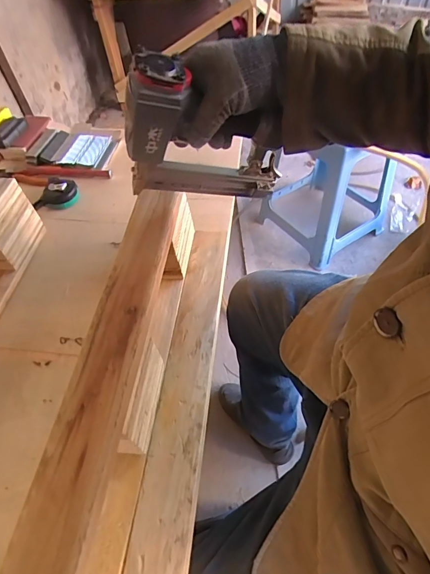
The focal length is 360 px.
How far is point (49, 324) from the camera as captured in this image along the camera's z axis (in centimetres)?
57.6

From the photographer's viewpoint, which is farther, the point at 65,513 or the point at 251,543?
the point at 251,543

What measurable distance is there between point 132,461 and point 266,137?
1.392ft

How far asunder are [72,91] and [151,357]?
164.0 centimetres

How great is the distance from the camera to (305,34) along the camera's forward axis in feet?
1.224

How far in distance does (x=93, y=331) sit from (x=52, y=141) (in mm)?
591

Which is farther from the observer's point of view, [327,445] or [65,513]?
[327,445]

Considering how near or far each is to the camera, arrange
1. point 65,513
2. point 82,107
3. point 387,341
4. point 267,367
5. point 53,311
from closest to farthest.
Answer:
point 387,341 < point 65,513 < point 53,311 < point 267,367 < point 82,107

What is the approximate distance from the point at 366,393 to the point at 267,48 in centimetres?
34.0

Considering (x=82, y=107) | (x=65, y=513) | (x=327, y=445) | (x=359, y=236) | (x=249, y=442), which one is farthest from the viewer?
(x=82, y=107)

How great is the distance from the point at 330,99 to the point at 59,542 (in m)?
0.493

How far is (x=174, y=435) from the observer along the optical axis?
1.403ft

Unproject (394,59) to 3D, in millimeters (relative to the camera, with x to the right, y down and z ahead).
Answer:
(183, -232, 378)

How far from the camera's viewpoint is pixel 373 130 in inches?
16.29

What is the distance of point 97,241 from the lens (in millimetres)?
687

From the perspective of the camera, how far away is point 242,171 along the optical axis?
523 millimetres

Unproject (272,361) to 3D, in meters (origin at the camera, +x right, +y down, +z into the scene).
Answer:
(0.121, 0.157, 0.766)

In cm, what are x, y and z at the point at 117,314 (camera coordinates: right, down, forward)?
(-11.3, 3.2, 42.4)

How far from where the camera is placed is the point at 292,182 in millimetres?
1478

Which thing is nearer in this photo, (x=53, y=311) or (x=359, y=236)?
(x=53, y=311)

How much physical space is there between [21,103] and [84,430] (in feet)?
4.628

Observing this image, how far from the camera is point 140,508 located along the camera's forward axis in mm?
389

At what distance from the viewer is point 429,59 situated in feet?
1.215
